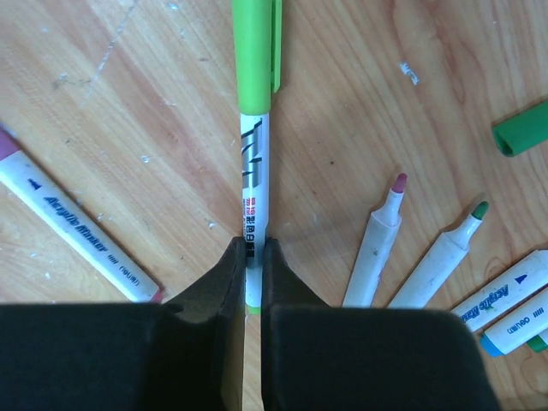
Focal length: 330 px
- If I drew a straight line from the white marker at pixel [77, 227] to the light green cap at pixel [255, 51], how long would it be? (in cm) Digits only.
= 10.6
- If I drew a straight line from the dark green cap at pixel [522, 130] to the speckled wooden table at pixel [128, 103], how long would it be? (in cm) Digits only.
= 14.0
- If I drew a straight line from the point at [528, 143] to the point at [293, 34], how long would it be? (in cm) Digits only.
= 8.8
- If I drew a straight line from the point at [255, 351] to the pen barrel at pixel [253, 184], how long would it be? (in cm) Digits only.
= 7.8
